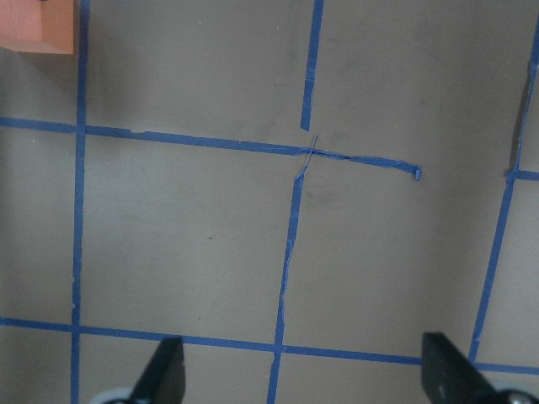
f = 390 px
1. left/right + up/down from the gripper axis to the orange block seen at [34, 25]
Left by 23.0 centimetres and up by 20.2 centimetres
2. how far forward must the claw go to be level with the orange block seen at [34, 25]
~21.6 centimetres
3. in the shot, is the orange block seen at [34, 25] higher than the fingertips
Yes
